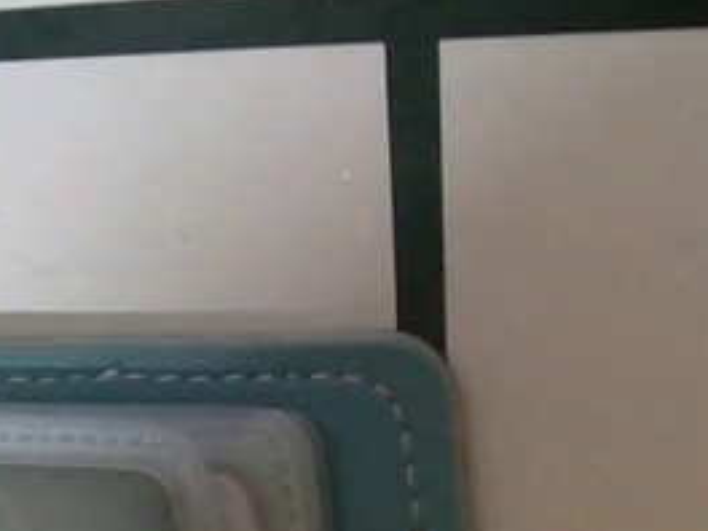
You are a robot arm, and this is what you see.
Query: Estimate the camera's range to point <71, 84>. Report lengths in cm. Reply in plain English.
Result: About 8.7 cm.
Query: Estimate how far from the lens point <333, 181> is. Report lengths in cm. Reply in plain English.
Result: Somewhere near 8.1 cm.
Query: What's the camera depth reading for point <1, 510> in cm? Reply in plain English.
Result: Looks like 9.3 cm.
